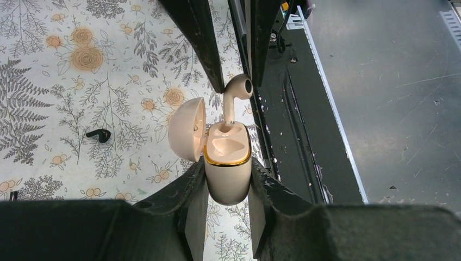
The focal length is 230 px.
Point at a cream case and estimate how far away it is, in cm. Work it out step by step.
Location: (224, 143)
Opposite edges: (168, 138), (250, 139)
Apparent size = √((250 − 168)² + (139 − 138)²) = 82 px
True size ≈ 4.1 cm
Depth = focal length × true size / apparent size = 230 × 4.1 / 82 = 11.5 cm
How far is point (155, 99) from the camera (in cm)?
34.3
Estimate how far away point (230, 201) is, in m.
0.111
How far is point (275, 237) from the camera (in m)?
0.058
